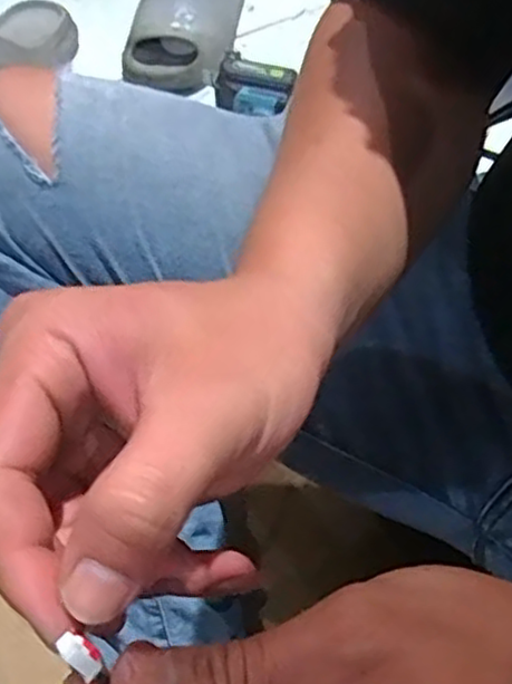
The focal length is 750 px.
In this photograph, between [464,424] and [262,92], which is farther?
[262,92]

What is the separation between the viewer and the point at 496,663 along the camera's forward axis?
156 mm

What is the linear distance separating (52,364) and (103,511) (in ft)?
0.14

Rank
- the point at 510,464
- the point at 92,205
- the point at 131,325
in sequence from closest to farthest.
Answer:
the point at 131,325
the point at 510,464
the point at 92,205

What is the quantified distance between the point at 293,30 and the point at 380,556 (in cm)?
80.3

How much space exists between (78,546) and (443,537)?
1.134 feet

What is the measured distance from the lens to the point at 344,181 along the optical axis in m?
0.30

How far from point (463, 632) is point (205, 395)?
8.4cm

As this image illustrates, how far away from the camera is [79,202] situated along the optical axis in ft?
1.55

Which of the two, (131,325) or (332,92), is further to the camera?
(332,92)

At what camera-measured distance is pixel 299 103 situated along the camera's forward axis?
0.37 meters

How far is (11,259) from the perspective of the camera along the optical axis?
482 millimetres

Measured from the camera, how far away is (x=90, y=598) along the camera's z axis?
0.563ft

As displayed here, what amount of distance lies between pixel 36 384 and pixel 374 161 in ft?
0.58

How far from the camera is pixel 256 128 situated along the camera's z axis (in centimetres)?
49.6

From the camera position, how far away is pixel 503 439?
40.6cm

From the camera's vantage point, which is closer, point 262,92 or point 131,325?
point 131,325

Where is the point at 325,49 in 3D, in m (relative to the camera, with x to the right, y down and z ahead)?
(0.032, -0.129, 0.367)

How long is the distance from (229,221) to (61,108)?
0.12 metres

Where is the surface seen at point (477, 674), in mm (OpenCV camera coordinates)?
(49, 72, 154)

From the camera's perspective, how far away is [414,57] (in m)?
0.36

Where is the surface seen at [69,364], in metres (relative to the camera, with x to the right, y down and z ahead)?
(-0.048, 0.006, 0.196)

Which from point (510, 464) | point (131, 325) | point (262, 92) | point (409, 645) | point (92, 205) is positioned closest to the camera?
point (409, 645)
